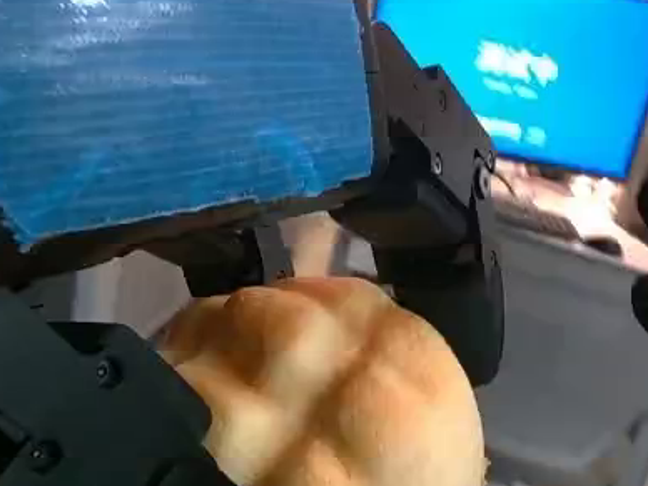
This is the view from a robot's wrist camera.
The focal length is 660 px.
Between the spot at (600, 281) and the spot at (37, 428), the object deeper in the scene is the spot at (600, 281).
Between the spot at (358, 433) and the spot at (610, 162), the object deeper in the scene is the spot at (610, 162).
Seen from the camera, the spot at (501, 37) lies at a depth of 42.0 inches.
The real-world distance between the spot at (600, 281) and the spot at (533, 405) is approximately 8.5 inches.
The distance between the camera and the spot at (530, 102) comes out to 42.9 inches.
The distance of the spot at (610, 162) from the spot at (37, 428) is about 46.9 inches.
The Euclidean distance from the spot at (501, 37) to the spot at (358, 433) measures 41.7 inches.
From the viewpoint of this photo, the spot at (533, 405) is 37.6 inches away.
